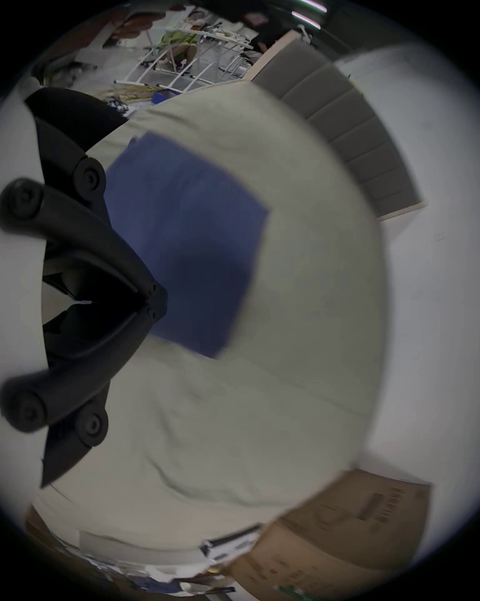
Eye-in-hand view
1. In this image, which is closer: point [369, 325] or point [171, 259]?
point [171, 259]
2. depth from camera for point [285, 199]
10.4 inches
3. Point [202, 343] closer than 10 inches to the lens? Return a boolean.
true
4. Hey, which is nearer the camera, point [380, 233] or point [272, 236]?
point [272, 236]
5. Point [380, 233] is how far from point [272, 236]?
26.3 inches
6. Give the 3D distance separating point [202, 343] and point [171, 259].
3.5 inches
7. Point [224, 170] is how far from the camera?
8.2 inches
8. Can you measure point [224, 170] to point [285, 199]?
4.5 inches
